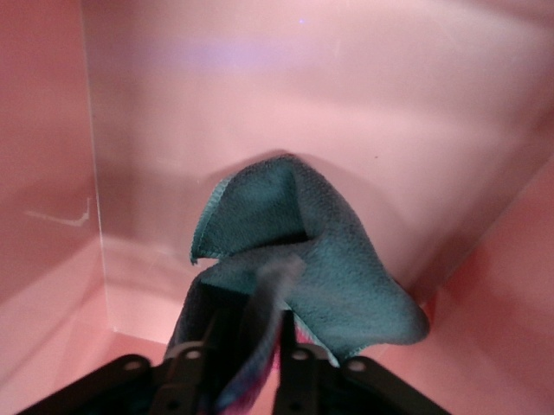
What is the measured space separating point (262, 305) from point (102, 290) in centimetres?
16.0

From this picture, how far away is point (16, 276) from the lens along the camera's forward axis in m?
0.147

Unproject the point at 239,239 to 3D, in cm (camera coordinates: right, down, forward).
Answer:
(-2.3, 1.7, 19.0)

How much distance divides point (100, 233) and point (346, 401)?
0.583 feet

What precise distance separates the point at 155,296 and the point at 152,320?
3.1 centimetres

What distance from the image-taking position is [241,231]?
0.188m

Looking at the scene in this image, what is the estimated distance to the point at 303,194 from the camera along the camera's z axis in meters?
0.161

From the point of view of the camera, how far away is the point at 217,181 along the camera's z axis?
182mm

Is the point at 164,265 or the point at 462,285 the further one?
the point at 164,265

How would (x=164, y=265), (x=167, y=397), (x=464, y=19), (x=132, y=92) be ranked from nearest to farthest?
(x=167, y=397), (x=464, y=19), (x=132, y=92), (x=164, y=265)

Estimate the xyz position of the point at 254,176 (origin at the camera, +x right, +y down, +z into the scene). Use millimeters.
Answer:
(-12, -16, 171)

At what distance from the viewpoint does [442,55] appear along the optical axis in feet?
0.444

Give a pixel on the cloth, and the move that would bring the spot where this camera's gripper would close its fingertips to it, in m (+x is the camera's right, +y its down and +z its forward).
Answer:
[328,260], offset (0.034, -0.036, -0.008)

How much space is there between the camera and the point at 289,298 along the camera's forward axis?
164mm

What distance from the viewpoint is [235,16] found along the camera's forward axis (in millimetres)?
134

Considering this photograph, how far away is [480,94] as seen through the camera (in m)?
0.143

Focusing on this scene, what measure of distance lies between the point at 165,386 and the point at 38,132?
112 mm

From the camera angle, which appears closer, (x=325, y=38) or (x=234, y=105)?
(x=325, y=38)
